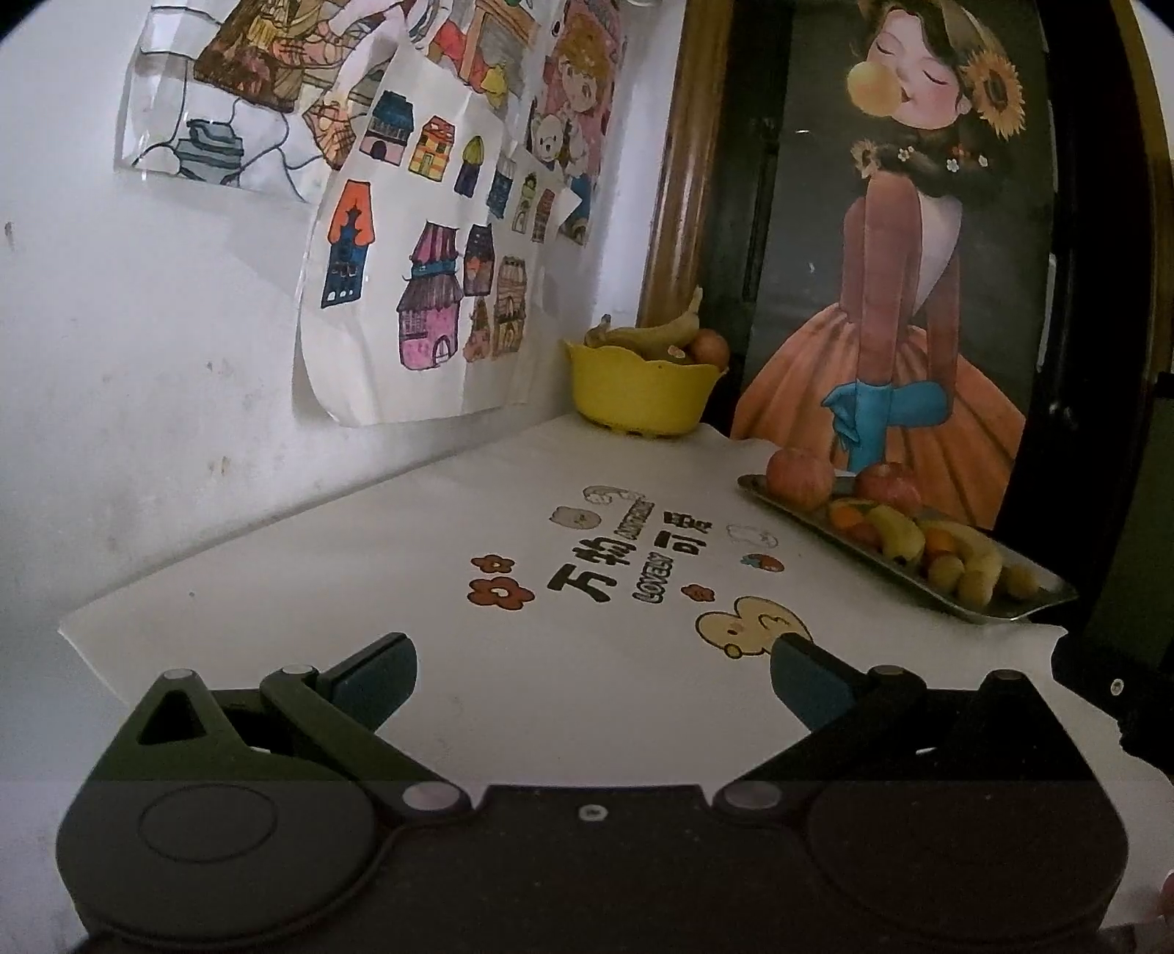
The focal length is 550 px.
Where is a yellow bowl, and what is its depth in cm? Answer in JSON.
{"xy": [621, 392], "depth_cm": 63.8}
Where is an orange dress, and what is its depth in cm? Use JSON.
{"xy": [870, 339], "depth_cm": 89.9}
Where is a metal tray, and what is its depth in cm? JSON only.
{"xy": [1045, 601], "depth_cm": 30.4}
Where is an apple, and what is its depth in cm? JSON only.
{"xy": [800, 478], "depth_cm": 44.9}
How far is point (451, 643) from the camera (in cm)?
20.9
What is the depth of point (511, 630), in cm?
22.6
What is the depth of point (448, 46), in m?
0.28
